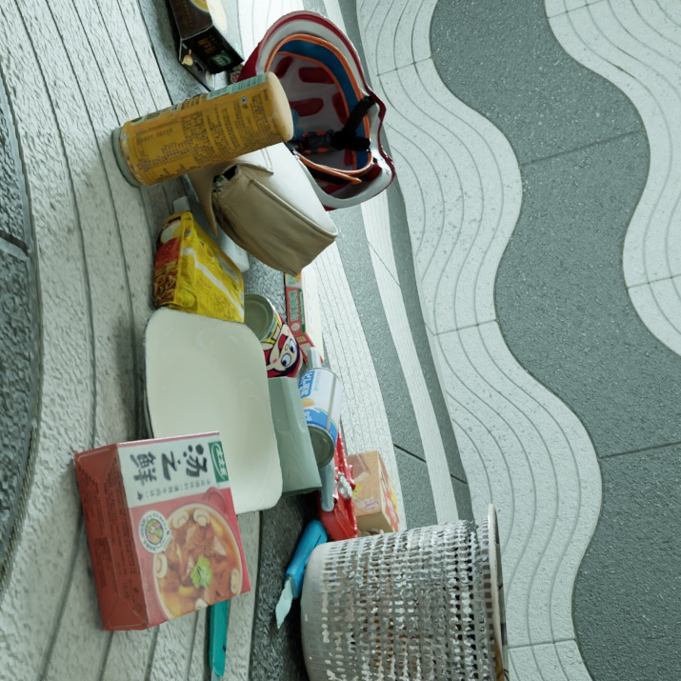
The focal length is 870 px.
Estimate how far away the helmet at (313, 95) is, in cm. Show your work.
Edges: (273, 24), (384, 189)
True size across the line of sight ≈ 24.8 cm
Size in pixels = √((384 - 273)² + (189 - 24)²) = 199 px
Distance = focal length · true size / size in pixels = 870 · 24.8 / 199 = 108.4 cm
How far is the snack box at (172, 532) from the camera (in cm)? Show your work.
Edges: (143, 440), (175, 618)
True size across the line of sight ≈ 12.2 cm
Size in pixels = √((175 - 143)² + (618 - 440)²) = 181 px
Distance = focal length · true size / size in pixels = 870 · 12.2 / 181 = 58.6 cm
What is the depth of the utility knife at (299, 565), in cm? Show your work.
Edges: (323, 525), (276, 617)
True size across the line of sight ≈ 10.8 cm
Size in pixels = √((323 - 276)² + (617 - 525)²) = 103 px
Distance = focal length · true size / size in pixels = 870 · 10.8 / 103 = 91.2 cm
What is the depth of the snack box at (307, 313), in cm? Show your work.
Edges: (310, 267), (320, 358)
True size across the line of sight ≈ 12.6 cm
Size in pixels = √((320 - 310)² + (358 - 267)²) = 92 px
Distance = focal length · true size / size in pixels = 870 · 12.6 / 92 = 119.2 cm
